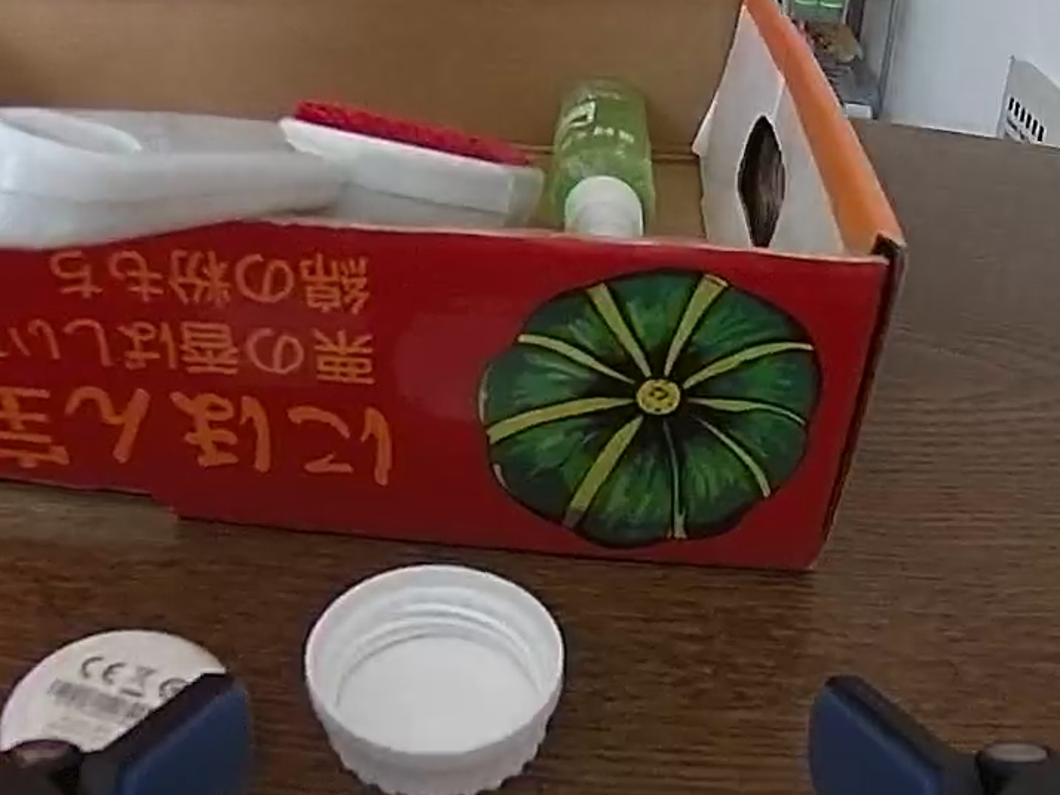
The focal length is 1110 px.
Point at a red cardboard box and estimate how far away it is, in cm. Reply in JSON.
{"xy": [178, 400], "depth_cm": 19.9}
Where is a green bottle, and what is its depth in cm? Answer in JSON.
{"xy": [602, 146], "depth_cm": 32.4}
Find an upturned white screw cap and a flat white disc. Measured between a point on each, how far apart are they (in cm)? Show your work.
Upturned white screw cap: pixel (432, 697), depth ≈ 16.8 cm
Flat white disc: pixel (103, 681), depth ≈ 17.2 cm
Gap in the image plane ≈ 5.6 cm
Depth gap = 17.2 - 16.8 = 0.4 cm
Straight-line distance = sqrt(gap in the image plane^2 + depth gap^2) = sqrt(5.6^2 + 0.4^2) = 5.6 cm
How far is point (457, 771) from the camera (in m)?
0.164
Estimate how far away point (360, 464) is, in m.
0.205
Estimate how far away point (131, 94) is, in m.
0.394
